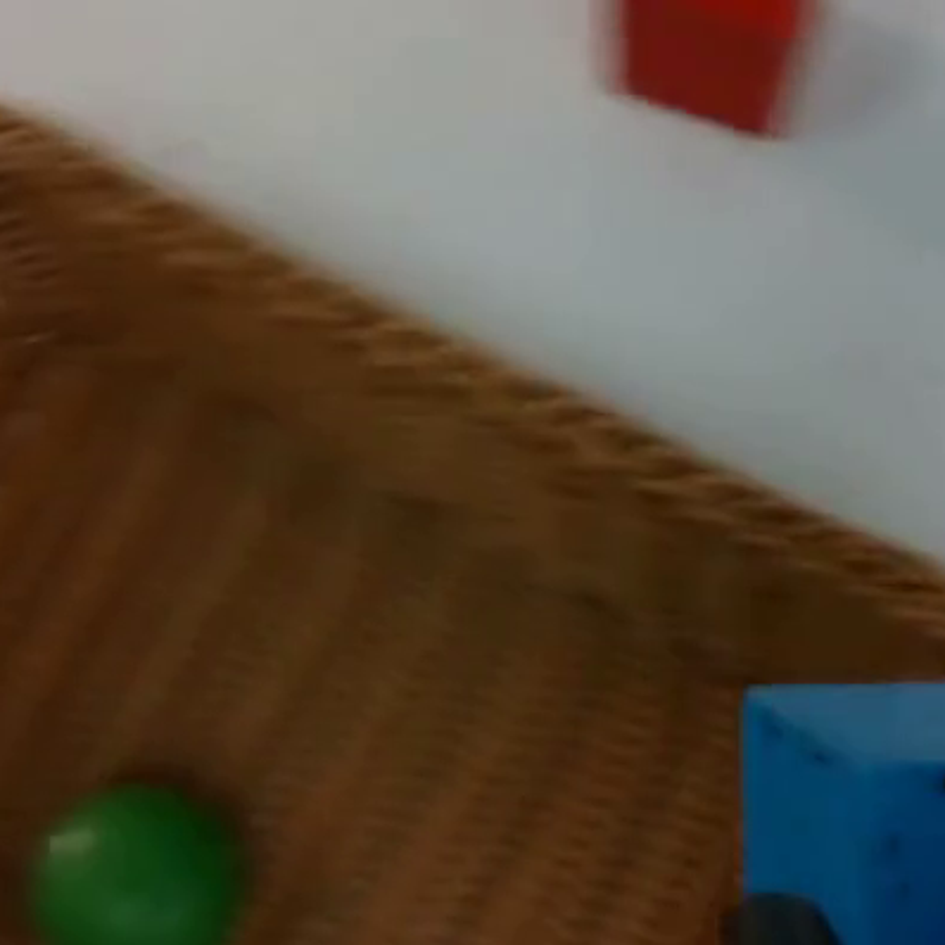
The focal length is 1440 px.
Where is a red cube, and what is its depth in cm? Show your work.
Position in the image: (715, 60)
Endpoints: (623, 66), (791, 66)
Size in pixels = 791 − 623 = 168 px
Actual size ≈ 4.7 cm
Depth = focal length × actual size / size in pixels = 1440 × 4.7 / 168 = 40.3 cm
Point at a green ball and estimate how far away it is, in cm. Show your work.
Position in the image: (141, 867)
Endpoints: (43, 844), (226, 935)
Size in pixels = √((226 − 43)² + (935 − 844)²) = 204 px
Actual size ≈ 4.3 cm
Depth = focal length × actual size / size in pixels = 1440 × 4.3 / 204 = 30.4 cm
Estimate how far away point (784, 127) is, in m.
0.400
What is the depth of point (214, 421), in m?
0.365
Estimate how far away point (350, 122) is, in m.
0.400
